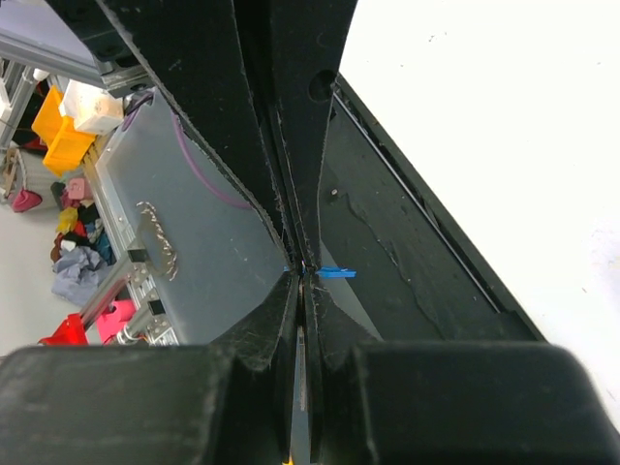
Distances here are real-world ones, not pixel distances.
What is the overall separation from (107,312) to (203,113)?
35.76 inches

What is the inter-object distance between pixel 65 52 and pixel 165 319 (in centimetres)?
49.3

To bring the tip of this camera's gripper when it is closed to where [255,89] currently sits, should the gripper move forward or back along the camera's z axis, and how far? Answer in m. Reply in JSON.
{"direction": "back", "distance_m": 0.055}

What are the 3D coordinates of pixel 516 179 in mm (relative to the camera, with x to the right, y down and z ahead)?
(220, -54, 398)

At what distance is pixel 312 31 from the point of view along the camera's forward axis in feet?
0.270

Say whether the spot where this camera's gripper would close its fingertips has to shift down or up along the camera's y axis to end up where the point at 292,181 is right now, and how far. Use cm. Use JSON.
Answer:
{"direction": "up", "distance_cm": 3.4}

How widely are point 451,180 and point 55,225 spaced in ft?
9.445

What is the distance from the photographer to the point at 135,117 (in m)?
0.807

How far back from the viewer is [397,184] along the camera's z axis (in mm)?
477

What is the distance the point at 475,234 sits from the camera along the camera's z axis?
1.382 feet

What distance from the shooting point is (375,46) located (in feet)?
1.618

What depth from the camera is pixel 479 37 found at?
1.379 feet

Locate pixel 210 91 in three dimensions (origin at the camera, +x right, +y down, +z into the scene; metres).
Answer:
(-0.022, -0.031, 0.085)

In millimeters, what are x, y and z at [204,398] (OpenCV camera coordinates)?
(-8, 14, 31)

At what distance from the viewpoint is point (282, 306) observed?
4.09 inches

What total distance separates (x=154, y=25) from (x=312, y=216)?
76 millimetres

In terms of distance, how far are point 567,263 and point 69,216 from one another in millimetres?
2773

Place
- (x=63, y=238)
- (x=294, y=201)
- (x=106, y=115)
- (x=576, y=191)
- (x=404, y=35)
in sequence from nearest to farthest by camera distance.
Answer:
(x=294, y=201) < (x=576, y=191) < (x=404, y=35) < (x=106, y=115) < (x=63, y=238)

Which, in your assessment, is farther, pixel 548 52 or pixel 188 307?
pixel 188 307

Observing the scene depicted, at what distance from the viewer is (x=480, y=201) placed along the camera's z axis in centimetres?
41.9

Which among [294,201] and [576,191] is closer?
[294,201]

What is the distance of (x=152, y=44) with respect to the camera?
0.070 m

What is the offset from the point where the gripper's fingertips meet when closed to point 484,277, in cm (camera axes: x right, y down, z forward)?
(19.8, 3.2, 26.9)

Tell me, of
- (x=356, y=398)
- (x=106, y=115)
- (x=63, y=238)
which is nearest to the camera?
(x=356, y=398)

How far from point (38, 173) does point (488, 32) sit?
276.6cm

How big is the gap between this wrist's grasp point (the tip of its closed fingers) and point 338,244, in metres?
0.375

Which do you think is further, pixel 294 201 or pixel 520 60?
pixel 520 60
